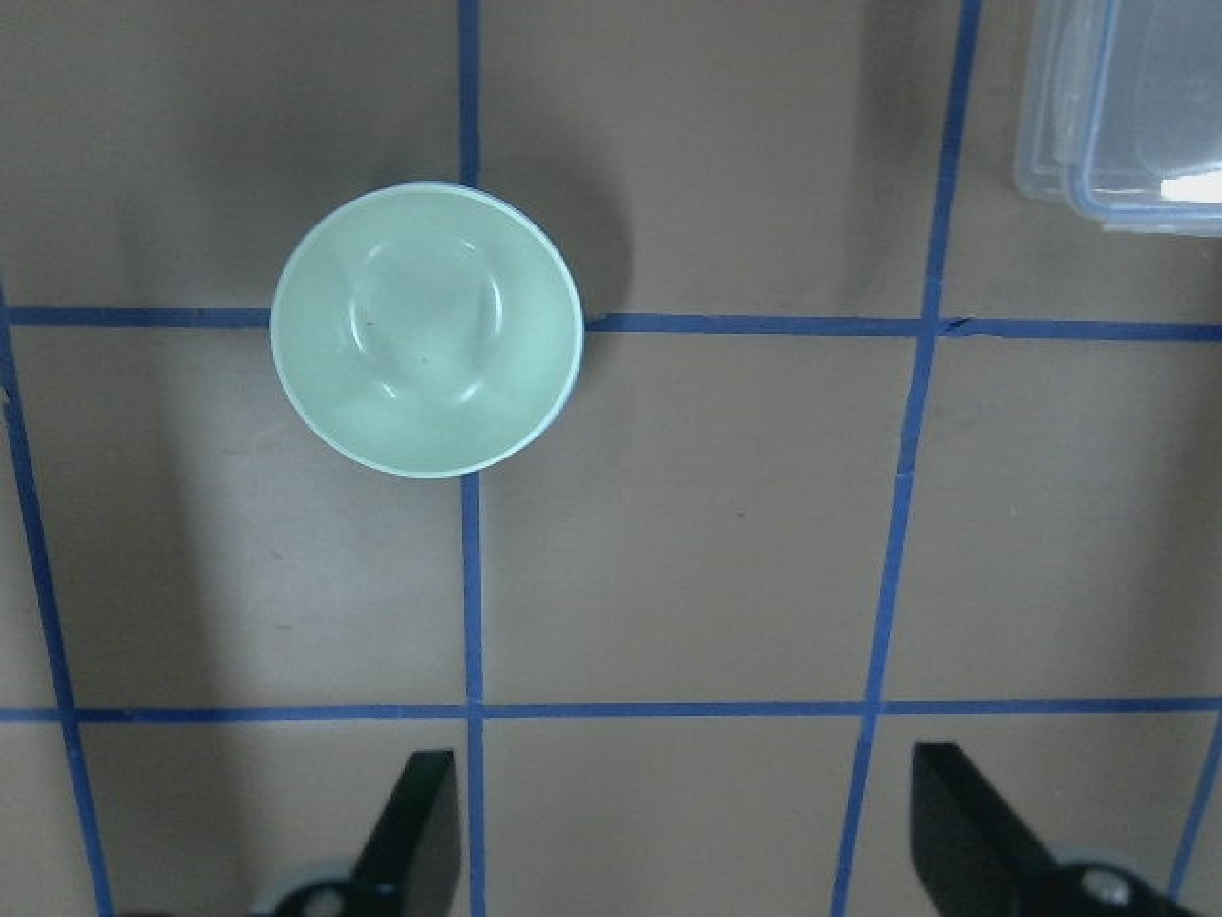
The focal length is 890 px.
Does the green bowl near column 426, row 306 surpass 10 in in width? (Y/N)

N

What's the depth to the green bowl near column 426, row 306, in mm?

From the viewpoint of this photo, the green bowl near column 426, row 306 is 449 mm away.

